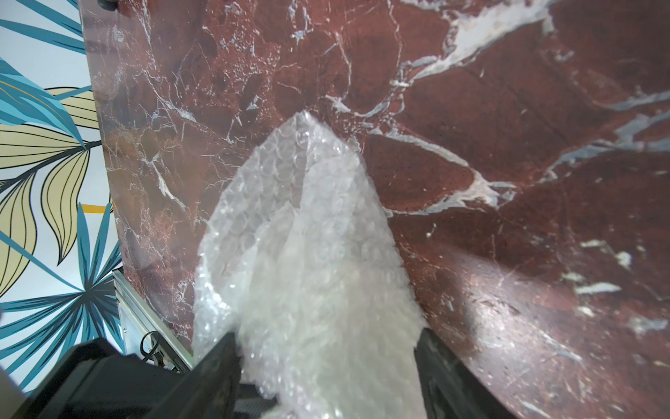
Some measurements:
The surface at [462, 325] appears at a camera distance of 130 mm.
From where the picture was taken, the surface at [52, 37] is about 384 mm away.
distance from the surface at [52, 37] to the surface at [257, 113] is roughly 483 mm
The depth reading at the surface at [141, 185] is 348 mm.
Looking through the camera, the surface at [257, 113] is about 185 mm away.
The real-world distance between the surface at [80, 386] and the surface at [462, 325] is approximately 180 mm.
